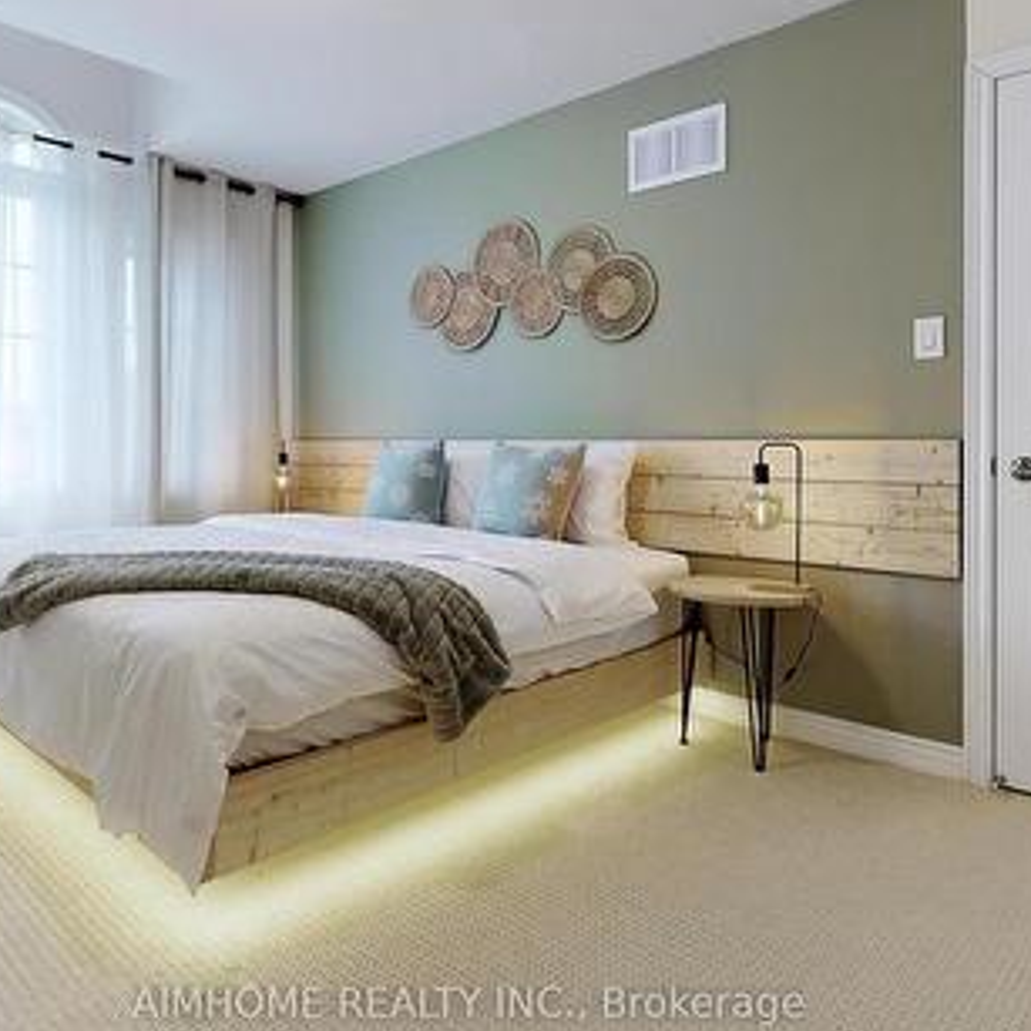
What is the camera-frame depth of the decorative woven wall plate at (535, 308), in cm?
379.5
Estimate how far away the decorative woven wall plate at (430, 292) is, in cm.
430.1
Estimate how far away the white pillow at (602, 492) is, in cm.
324.4
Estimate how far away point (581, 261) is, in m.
3.627
